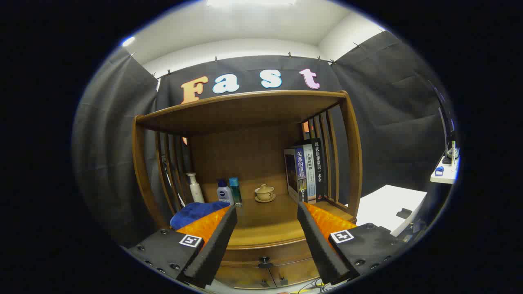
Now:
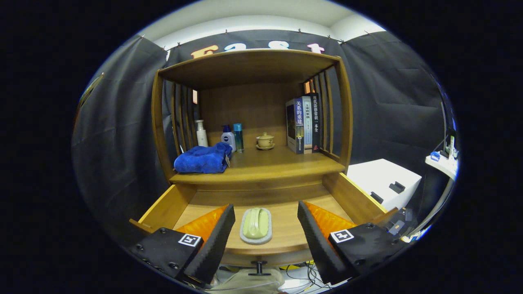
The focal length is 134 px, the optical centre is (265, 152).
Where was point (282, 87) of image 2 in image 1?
[279, 131]
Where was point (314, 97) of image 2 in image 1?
[316, 144]
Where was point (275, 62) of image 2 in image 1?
[270, 107]
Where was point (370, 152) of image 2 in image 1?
[374, 181]
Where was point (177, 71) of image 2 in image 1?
[158, 120]
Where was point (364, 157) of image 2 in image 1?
[369, 187]
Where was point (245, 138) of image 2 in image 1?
[243, 190]
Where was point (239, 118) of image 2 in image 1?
[234, 167]
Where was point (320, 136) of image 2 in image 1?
[325, 185]
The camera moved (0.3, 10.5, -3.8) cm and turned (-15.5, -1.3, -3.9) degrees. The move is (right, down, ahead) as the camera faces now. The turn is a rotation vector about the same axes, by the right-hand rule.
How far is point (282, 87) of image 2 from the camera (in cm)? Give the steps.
In image 1: (279, 131)
Lens distortion: too large to triangulate
Depth ≈ 60.8 cm
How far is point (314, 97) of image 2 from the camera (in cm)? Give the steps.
In image 1: (316, 144)
Lens distortion: too large to triangulate
Depth ≈ 46.0 cm
